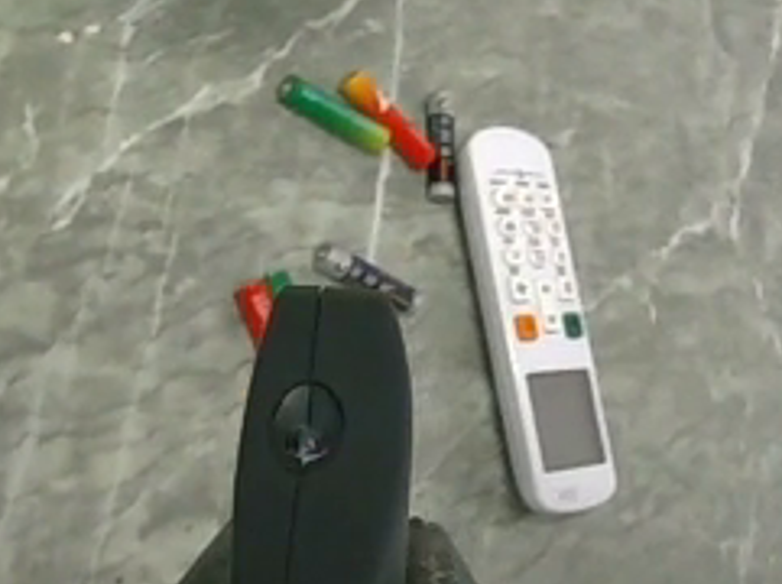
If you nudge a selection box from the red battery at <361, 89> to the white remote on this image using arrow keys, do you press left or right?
right
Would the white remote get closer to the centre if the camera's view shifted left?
no
